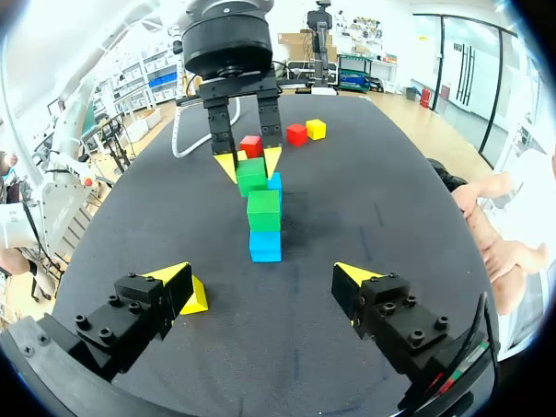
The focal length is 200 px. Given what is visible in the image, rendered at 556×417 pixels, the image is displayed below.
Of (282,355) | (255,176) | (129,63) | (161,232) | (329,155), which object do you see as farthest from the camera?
(129,63)

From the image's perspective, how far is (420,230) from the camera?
0.698 ft

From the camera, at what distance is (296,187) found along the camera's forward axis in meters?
0.280

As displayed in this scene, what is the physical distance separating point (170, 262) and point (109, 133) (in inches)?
64.08

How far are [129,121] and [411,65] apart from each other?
629.1 centimetres

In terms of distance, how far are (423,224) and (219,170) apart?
1.093 ft

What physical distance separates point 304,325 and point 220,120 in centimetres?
21.6

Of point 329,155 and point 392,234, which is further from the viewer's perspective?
point 329,155

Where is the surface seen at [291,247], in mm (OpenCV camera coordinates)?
(15, 43, 215)

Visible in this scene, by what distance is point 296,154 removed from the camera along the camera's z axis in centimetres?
33.6

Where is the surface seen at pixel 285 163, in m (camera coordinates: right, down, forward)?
(0.013, -0.075, 0.319)

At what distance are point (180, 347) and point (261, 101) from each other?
0.257m

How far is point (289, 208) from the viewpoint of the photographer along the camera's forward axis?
253 millimetres

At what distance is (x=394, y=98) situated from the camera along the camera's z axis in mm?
2986

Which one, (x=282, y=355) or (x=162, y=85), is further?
(x=162, y=85)

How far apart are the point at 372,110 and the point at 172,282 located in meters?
0.630

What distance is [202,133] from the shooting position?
0.423 metres

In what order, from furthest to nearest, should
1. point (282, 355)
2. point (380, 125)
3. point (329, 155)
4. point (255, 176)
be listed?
point (380, 125) > point (329, 155) > point (255, 176) > point (282, 355)

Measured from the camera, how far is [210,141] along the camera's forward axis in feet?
1.280

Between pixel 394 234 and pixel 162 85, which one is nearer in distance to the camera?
pixel 394 234

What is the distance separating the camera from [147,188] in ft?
0.983

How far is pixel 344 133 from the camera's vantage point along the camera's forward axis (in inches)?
15.21

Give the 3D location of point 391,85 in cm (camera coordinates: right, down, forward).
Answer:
(259.8, -269.7, 315.1)
